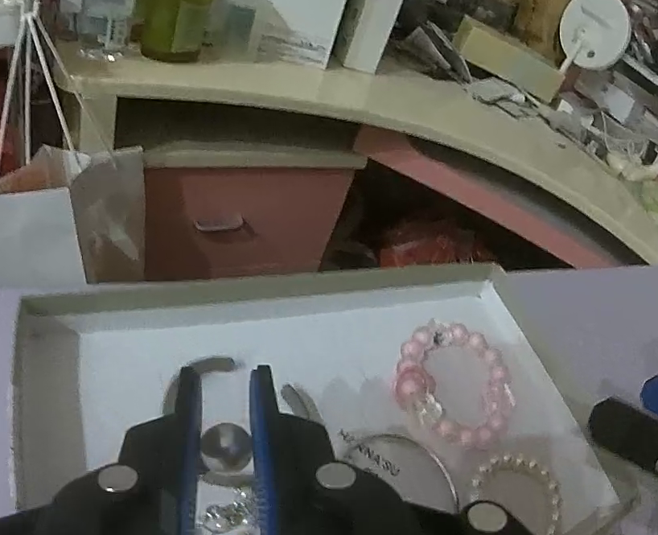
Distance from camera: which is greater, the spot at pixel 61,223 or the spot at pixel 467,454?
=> The spot at pixel 61,223 is deeper.
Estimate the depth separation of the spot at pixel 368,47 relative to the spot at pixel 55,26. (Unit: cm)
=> Around 19 centimetres, I think.
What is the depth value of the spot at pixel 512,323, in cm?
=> About 32 centimetres.
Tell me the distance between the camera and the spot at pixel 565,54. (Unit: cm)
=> Estimated at 86 centimetres.
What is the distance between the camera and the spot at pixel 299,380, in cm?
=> That's 24 centimetres.
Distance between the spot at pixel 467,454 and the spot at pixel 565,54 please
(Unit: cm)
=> It's about 91 centimetres.
